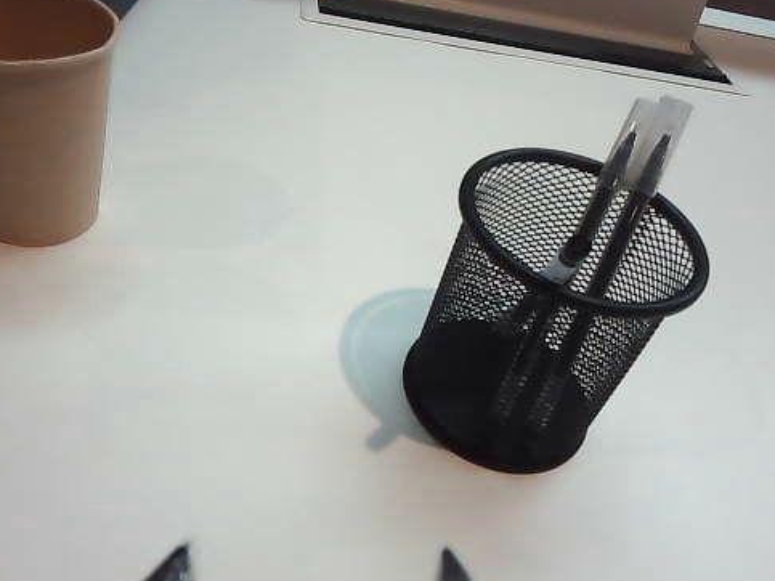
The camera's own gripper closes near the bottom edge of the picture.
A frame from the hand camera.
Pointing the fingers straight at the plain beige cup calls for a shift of 129 mm left and 4 mm up.
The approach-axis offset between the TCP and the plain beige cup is 205 mm.
